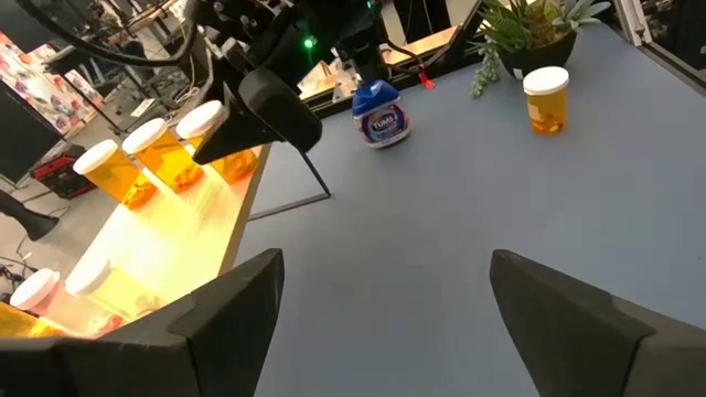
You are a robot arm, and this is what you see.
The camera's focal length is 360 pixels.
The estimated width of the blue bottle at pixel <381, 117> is 7 centimeters.
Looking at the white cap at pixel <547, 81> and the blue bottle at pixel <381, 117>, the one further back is the blue bottle.
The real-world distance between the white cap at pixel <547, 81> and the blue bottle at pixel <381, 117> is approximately 21 centimeters.
